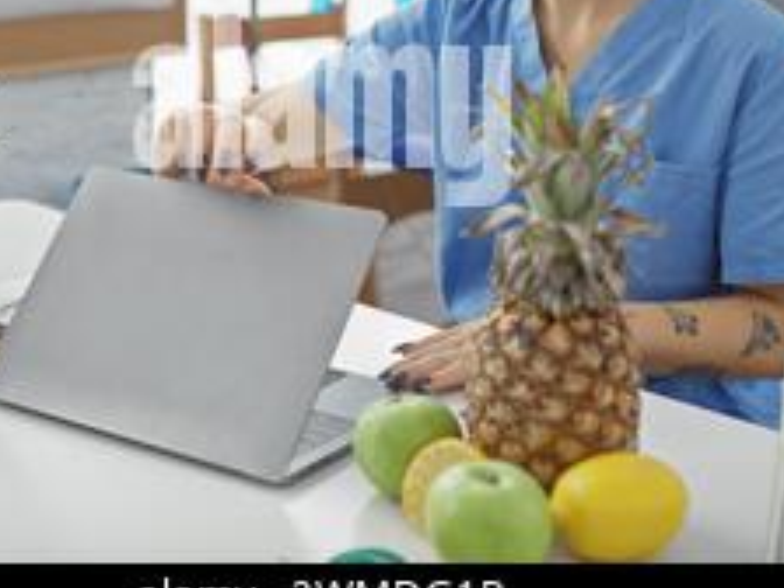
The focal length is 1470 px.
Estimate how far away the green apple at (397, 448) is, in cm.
91.5
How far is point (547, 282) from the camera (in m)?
0.861
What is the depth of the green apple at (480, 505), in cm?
79.6
